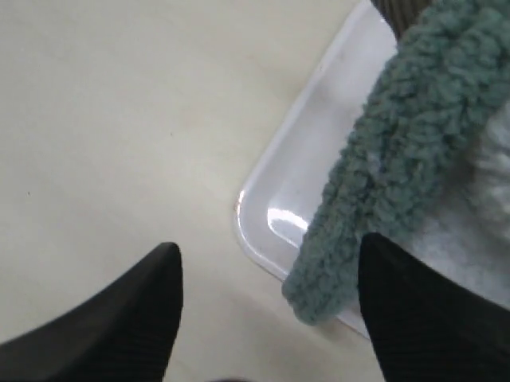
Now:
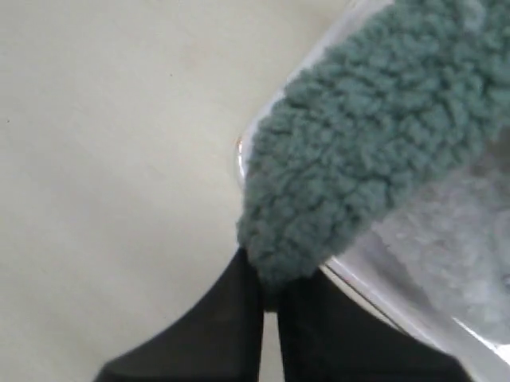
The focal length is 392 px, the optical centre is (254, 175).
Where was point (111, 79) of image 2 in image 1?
[120, 149]
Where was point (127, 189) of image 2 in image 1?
[142, 250]
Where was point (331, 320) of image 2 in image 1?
on the gripper
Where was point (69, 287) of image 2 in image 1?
hidden
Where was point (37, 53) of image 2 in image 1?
[52, 134]
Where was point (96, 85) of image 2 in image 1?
[106, 156]
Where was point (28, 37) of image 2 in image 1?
[42, 120]
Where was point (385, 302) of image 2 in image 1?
hidden
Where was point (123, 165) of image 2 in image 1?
[135, 227]
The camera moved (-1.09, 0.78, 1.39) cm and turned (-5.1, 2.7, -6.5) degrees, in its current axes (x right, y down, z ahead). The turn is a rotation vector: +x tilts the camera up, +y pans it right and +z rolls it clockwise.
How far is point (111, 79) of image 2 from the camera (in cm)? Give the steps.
In image 1: (120, 149)
Lens distortion: small
With the camera's turn undone = (120, 149) rotated by (5.1, -2.7, 6.5) degrees = (103, 96)
Parallax in y = 96 − 79 = 17 px
Pixels from centre = 96 − 175 = -79 px
Depth = (focal length × move down − pixels from centre × move ahead) ÷ parallax = (392 × 0.78 − (-79) × 1.39) ÷ 17 = (305.76 − (-109.81)) ÷ 17 = 415.57 ÷ 17 = 24.4 cm
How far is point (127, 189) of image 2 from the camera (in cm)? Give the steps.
In image 1: (142, 250)
Lens distortion: small
With the camera's turn undone = (142, 250) rotated by (5.1, -2.7, 6.5) degrees = (117, 201)
Parallax in y = 201 − 189 = 12 px
Pixels from centre = 201 − 175 = 26 px
Depth = (focal length × move down − pixels from centre × move ahead) ÷ parallax = (392 × 0.78 − 26 × 1.39) ÷ 12 = (305.76 − 36.14) ÷ 12 = 269.62 ÷ 12 = 22.5 cm
